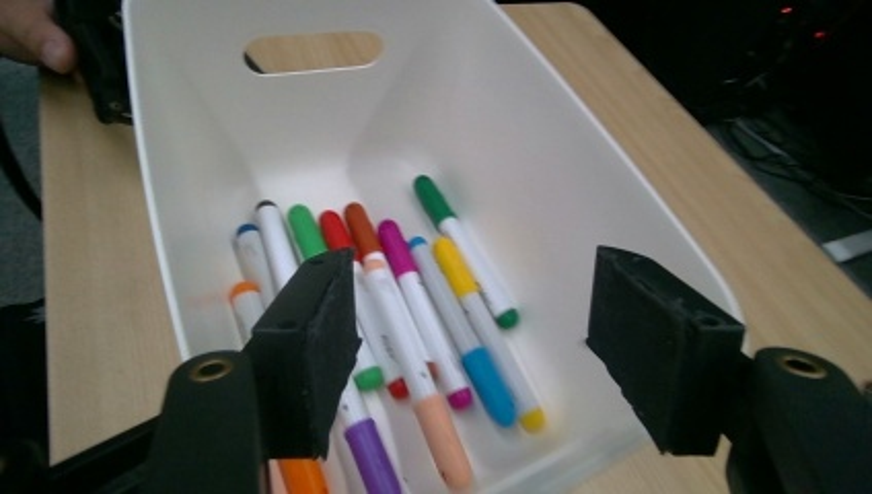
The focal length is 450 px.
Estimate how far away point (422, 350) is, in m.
0.269
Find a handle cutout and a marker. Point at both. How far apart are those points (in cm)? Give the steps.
Handle cutout: pixel (293, 54), depth ≈ 41.5 cm
Marker: pixel (430, 198), depth ≈ 32.4 cm
Gap across the image ≈ 19.4 cm
Depth gap = 41.5 - 32.4 = 9.1 cm
Straight-line distance = √(gap across the image² + depth gap²) = √(19.4² + 9.1²) = 21.4 cm
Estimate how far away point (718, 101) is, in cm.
164.8
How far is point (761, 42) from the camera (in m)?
1.511
